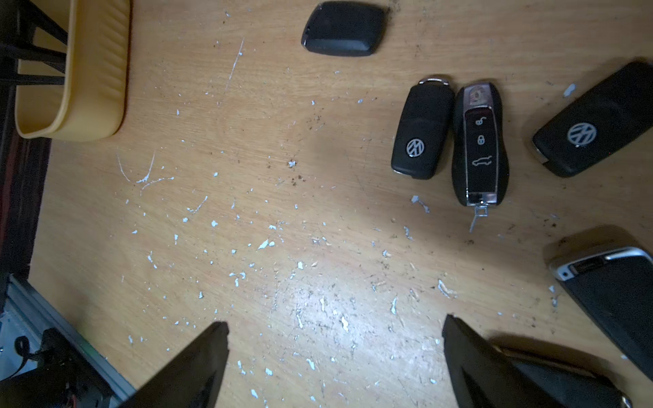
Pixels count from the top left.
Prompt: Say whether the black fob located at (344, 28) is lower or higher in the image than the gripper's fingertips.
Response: higher

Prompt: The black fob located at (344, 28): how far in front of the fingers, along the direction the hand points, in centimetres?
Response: 16.7 centimetres

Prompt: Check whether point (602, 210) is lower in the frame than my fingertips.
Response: no

